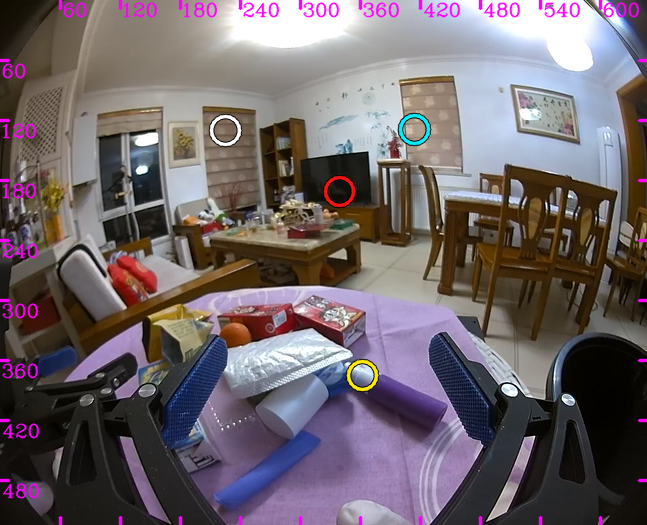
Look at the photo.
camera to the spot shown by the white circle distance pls 11.6 feet
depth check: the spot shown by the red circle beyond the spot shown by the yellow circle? Yes
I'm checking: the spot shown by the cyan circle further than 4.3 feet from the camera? Yes
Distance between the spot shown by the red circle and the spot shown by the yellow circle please 11.5 feet
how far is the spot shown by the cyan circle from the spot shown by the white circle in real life 9.9 feet
